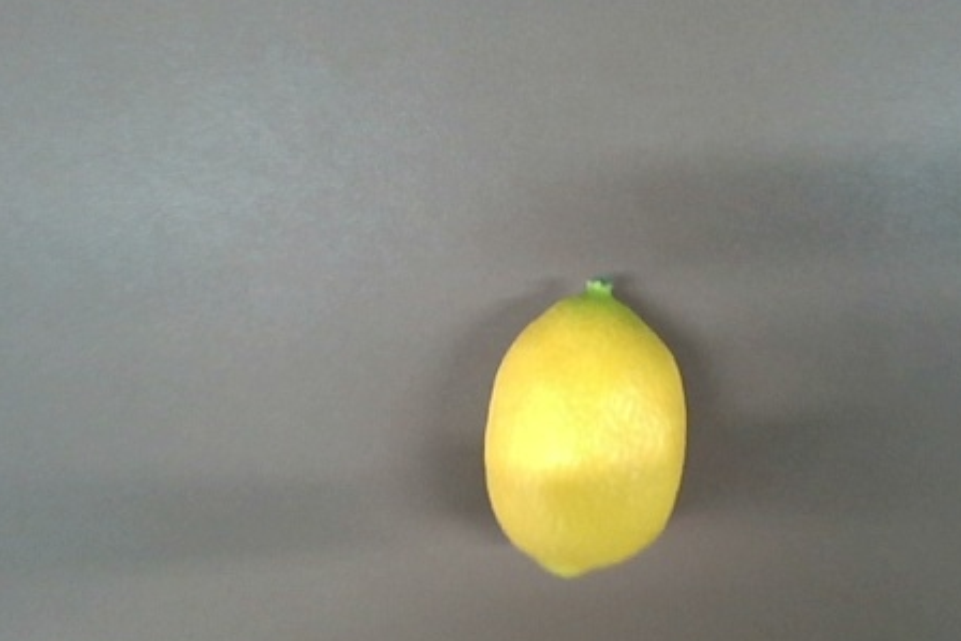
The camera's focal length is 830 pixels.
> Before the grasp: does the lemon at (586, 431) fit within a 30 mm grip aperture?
no
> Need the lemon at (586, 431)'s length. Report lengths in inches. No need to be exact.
4 in
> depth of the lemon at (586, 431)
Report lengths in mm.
240 mm
